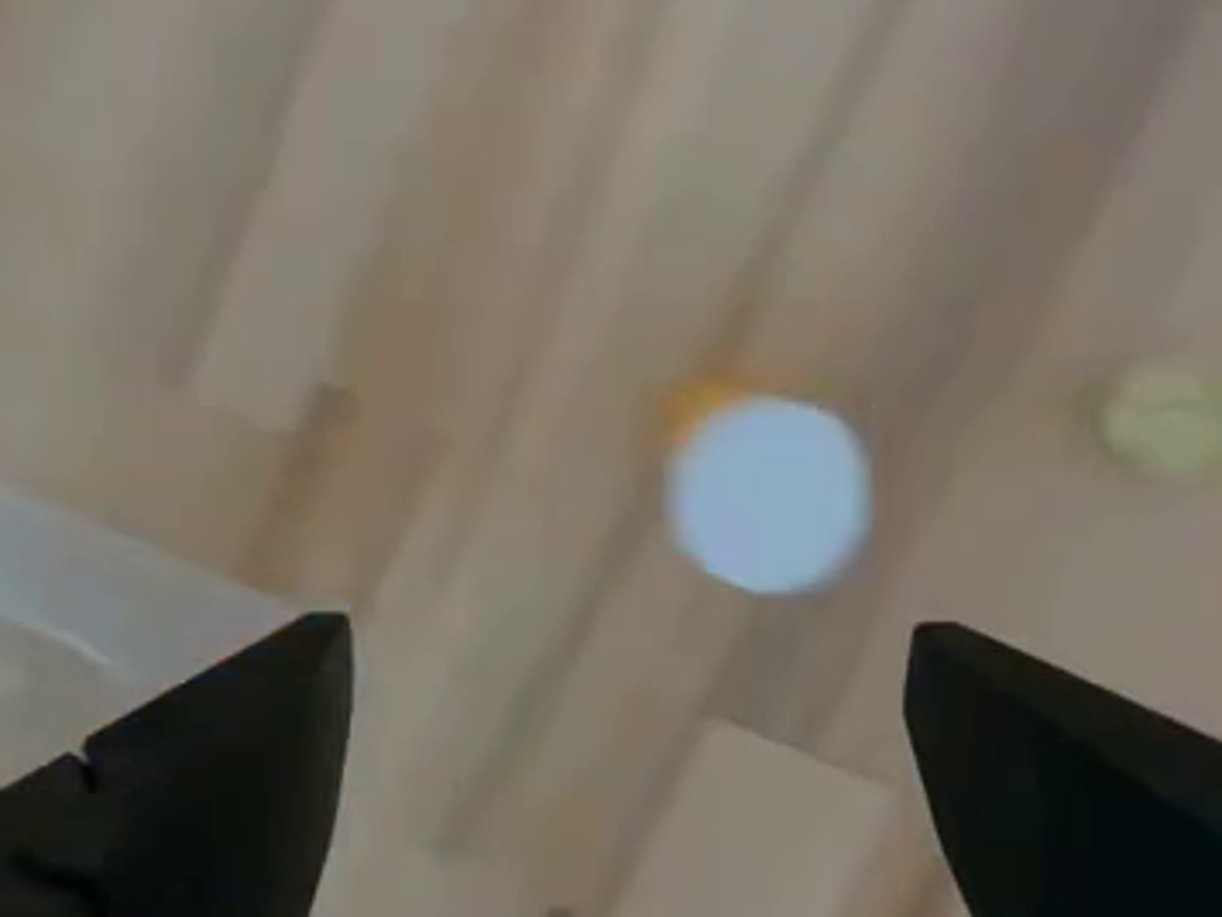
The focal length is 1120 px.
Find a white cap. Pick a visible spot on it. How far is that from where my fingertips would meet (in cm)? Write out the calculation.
Where the fingertips would meet: at (653, 682), depth: about 11.0 cm
White cap: at (767, 489), depth: about 14.6 cm
Forward = object depth - fingertip depth = 14.6 - 11.0 = 3.6 cm
Right of the fingertips: about 1.8 cm
Down from the fingertips: about -1.9 cm
Straight-line distance = sqrt(forward^2 + right^2 + down^2) = sqrt(3.6^2 + 1.8^2 + (-1.9)^2) = 4.5 cm
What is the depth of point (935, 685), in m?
0.101
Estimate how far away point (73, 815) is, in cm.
6.6
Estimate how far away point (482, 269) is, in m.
0.202
